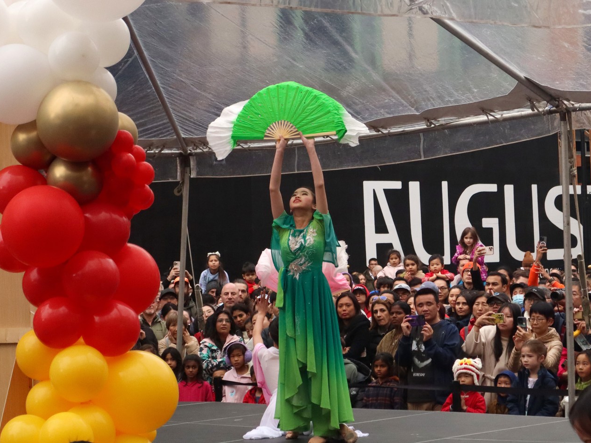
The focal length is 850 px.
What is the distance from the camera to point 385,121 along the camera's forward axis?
23.6ft

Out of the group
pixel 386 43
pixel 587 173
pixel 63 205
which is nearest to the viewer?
pixel 63 205

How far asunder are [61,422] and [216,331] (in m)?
5.04

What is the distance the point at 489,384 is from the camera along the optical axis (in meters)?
6.75

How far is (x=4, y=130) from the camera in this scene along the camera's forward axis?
3.76 m

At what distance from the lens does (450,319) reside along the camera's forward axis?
7687mm

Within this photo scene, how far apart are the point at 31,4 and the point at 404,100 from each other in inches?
159

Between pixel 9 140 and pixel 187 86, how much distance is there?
3.32 meters

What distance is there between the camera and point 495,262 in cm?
1617

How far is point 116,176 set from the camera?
3291 millimetres

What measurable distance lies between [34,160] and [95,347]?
74 centimetres

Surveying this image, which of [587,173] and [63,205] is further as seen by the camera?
[587,173]

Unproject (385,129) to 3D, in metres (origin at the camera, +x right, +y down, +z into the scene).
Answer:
(0.78, -0.80, 7.44)

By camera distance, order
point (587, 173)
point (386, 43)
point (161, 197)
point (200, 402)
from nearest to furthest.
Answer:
point (386, 43) < point (200, 402) < point (161, 197) < point (587, 173)

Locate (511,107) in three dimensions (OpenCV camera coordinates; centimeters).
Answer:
(156, -82, 615)

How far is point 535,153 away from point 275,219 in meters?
12.7

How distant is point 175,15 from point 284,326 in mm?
2439

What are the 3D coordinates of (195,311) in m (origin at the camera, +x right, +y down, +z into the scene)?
(-1.17, 1.06, 10.02)

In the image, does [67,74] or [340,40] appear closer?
[67,74]

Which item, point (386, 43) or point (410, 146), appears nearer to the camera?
point (386, 43)

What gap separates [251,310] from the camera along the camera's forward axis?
896cm

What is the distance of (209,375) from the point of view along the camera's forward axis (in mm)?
7985

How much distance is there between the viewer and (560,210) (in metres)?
16.7
